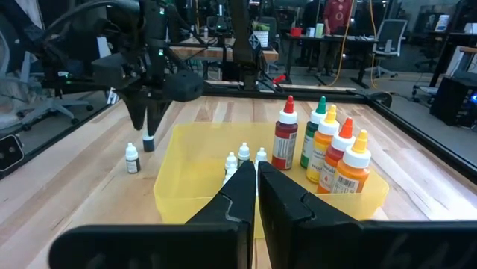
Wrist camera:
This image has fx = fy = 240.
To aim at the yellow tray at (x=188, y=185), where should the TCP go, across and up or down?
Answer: Left by 8.2 cm, down by 14.1 cm
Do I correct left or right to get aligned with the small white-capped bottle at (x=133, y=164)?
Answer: Left
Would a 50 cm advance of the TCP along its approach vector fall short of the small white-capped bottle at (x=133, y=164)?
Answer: No
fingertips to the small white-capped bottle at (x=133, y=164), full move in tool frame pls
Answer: Left by 17.0 cm, down by 12.0 cm, forward by 23.4 cm
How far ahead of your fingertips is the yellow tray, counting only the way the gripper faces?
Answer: Approx. 21.1 cm
